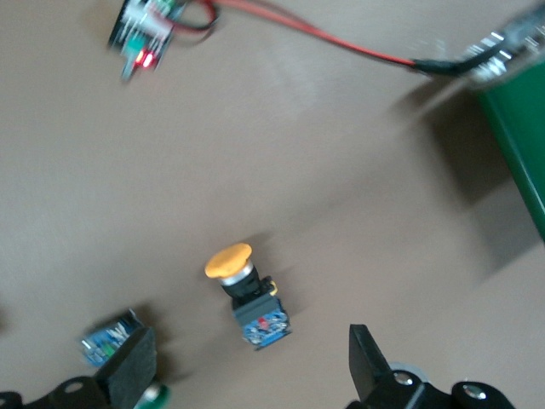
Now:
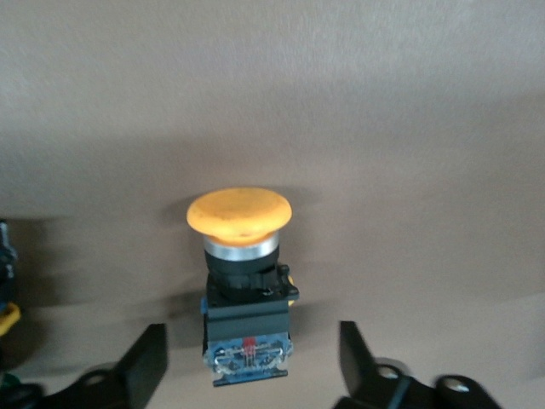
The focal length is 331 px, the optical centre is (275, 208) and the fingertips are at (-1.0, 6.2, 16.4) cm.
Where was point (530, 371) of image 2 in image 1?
[479, 275]
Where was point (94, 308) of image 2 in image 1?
[187, 336]
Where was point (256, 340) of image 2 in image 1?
[264, 318]
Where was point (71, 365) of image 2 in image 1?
[188, 371]
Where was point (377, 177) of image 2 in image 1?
[296, 210]
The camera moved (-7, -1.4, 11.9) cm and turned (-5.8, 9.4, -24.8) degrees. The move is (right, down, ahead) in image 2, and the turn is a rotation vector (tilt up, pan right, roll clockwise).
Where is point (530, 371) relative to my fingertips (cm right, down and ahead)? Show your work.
Same point in image 1: (479, 275)
Lens distortion: small
With the camera's turn undone = (479, 275) rotated by (5.8, -9.4, 24.8) degrees = (374, 299)
Shift in x = 374 - 530 = -156 px
Pixels from centre = 374 - 275 = 99 px
Depth = (focal length * move right - pixels from centre * move ahead) / shift = (331 * (-7) - 99 * 11.9) / (-156) = (-2317 - 1178.1) / (-156) = -3495.1 / (-156) = 22.4 cm
Right of the camera ~ 17.5 cm
Down from the camera ~ 11.2 cm
Offset = (right, down, depth) - fingertips = (17.5, 11.2, 22.4) - (-1.0, 6.2, 16.4) = (18.5, 5.0, 6.0) cm
Between the fingers? no
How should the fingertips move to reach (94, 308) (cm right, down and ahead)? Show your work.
Same point in image 1: (187, 336)
Lens distortion: small
With the camera's turn undone = (187, 336) rotated by (5.8, -9.4, 24.8) degrees = (89, 245)
Shift in y = 245 - 308 = -63 px
Pixels from centre = 245 - 208 = 37 px
Depth = (focal length * move down - pixels from centre * move ahead) / shift = (331 * (-1.4) - 37 * 11.9) / (-63) = (-463.4 - 440.3) / (-63) = -903.7 / (-63) = 14.3 cm
Right of the camera = (x - centre x) * depth / focal length = (94 - 275) * 14.3 / 331 = -7.8 cm
Down from the camera = (y - centre y) * depth / focal length = (308 - 208) * 14.3 / 331 = 4.3 cm
Offset = (right, down, depth) - fingertips = (-7.8, 4.3, 14.3) - (-1.0, 6.2, 16.4) = (-6.8, -1.9, -2.1) cm
Between the fingers? no
